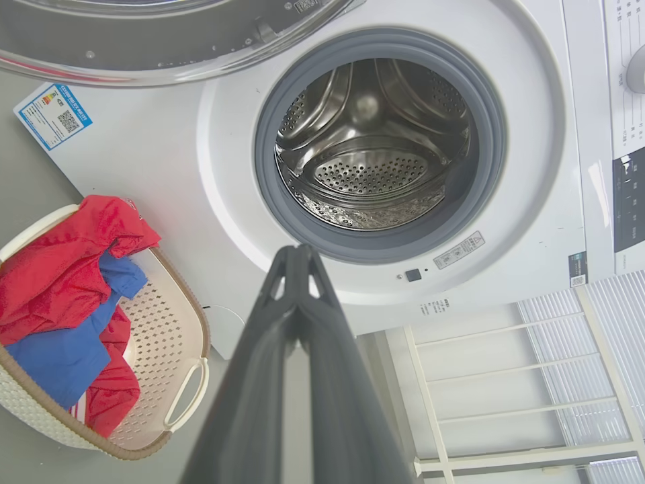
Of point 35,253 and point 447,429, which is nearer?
point 35,253

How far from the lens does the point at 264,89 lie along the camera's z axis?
0.427 metres

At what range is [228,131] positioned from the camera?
463mm

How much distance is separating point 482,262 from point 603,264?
17.4 cm

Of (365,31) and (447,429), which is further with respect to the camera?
(447,429)

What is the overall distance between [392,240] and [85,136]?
19.90 inches

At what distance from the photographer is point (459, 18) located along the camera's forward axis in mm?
360

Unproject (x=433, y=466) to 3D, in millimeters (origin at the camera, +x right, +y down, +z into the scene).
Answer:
(783, 1584, 2352)

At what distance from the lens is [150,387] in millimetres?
503

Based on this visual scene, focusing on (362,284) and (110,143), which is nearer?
(110,143)

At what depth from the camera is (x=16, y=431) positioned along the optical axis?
390 millimetres

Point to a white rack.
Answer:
(523,377)

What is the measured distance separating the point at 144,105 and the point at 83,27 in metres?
0.213

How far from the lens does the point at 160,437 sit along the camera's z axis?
41.3cm

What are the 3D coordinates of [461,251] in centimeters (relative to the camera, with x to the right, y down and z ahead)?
(21.8, 1.4, 52.4)

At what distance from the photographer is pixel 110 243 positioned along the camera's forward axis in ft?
1.416

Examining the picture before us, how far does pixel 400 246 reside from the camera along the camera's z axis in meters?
0.546

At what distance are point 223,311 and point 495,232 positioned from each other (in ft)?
1.648
